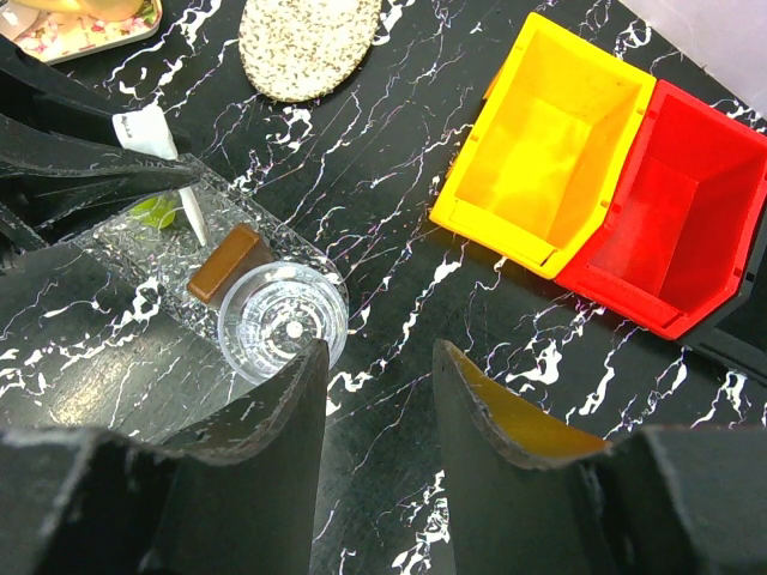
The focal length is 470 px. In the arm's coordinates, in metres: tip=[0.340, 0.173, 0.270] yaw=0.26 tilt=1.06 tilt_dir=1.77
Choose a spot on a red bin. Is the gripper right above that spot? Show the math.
Red bin: at (664, 260)
Where the gripper would land: (352, 371)
Gap right in the image: about 0.297 m
Gap up in the image: about 0.104 m
Image right, in the arm's axes = (cos(yaw), sin(yaw)) = (cos(0.26), sin(0.26)) = (0.966, 0.257)
Image up, in the arm's axes = (-sin(yaw), cos(yaw)) = (-0.257, 0.966)
Move = gap right * image right + gap up * image up = 0.297 * (0.966, 0.257) + 0.104 * (-0.257, 0.966) = (0.260, 0.177) m
Goal = tip + move = (0.340, 0.173) + (0.260, 0.177) = (0.600, 0.350) m
Distance to move = sqrt(0.260^2 + 0.177^2) = 0.315 m
Lined up (within 0.02 m)? 0.315 >= 0.02, so no
